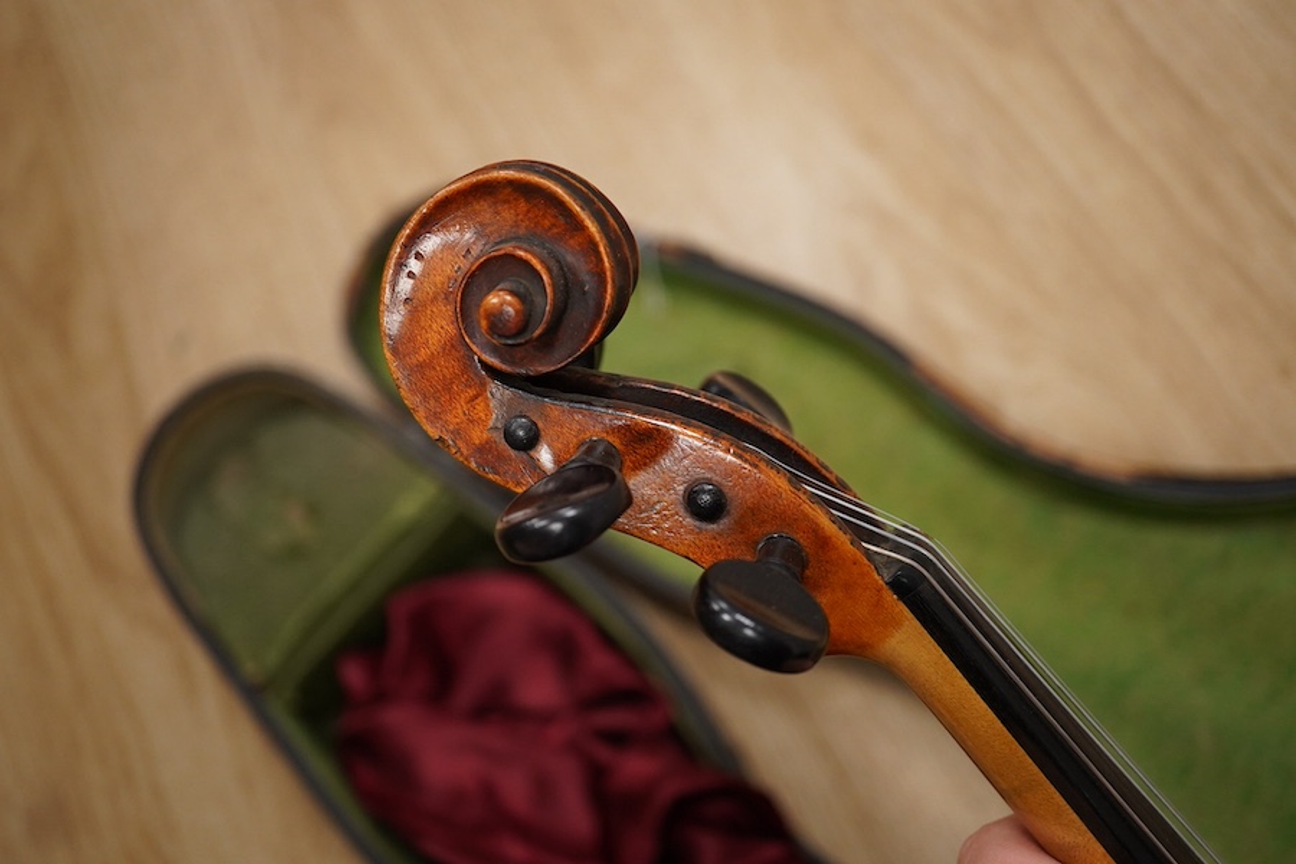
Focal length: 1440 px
How far from the camera would you say the black tuning peg at pixel [763, 608] is (centimetres)? Answer: 22.3
Give me the depth of the violin scroll. Use centimetres. Answer: 24.4
Give me the depth of pixel [900, 540]. Use centimetres. Answer: 26.5
Depth reading at pixel [1007, 699] (centimetres)? Answer: 26.3
distance the black tuning peg at pixel [763, 608] and the violin scroll at pixel [519, 265]
Use centimetres. Answer: 7.2
Distance of pixel [709, 441] from camera < 60 cm? Answer: yes
What's the camera depth reading for pixel [461, 402] (centimetres)? Answer: 26.3
